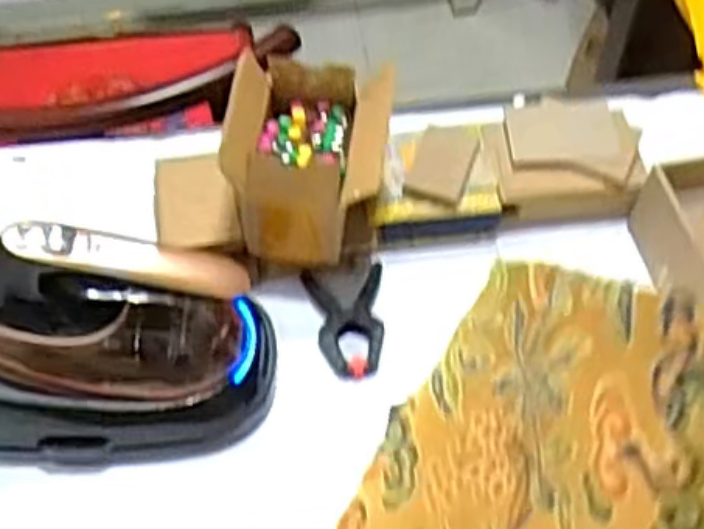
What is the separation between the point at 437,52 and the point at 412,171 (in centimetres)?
138.7

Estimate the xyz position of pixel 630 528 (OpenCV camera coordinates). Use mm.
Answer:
(42, 39, 146)

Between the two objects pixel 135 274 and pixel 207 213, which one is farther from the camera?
pixel 207 213

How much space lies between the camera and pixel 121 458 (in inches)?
30.74

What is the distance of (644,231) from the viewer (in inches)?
35.18

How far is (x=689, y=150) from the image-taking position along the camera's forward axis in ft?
3.285

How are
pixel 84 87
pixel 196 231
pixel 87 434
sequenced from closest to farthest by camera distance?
pixel 87 434, pixel 196 231, pixel 84 87

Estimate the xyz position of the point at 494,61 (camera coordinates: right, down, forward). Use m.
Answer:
(0.324, -0.460, 2.208)

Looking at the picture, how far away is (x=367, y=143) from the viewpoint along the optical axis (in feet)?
2.582

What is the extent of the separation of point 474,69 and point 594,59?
0.462 m

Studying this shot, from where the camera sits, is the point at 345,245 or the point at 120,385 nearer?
the point at 120,385

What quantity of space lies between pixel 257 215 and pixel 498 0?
1.521m

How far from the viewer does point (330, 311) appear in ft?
2.836

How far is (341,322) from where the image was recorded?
2.801 feet

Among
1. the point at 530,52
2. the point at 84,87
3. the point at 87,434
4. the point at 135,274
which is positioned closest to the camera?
the point at 135,274

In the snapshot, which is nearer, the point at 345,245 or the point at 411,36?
the point at 345,245

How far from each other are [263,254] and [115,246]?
175mm

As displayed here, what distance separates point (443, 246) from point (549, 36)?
136.9 cm

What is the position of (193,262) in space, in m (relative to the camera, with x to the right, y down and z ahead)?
(-0.117, -0.002, 0.716)

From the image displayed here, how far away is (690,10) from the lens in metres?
1.070

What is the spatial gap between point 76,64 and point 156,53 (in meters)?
0.118

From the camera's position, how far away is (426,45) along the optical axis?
2.214 metres

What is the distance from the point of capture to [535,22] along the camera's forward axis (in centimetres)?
215.9
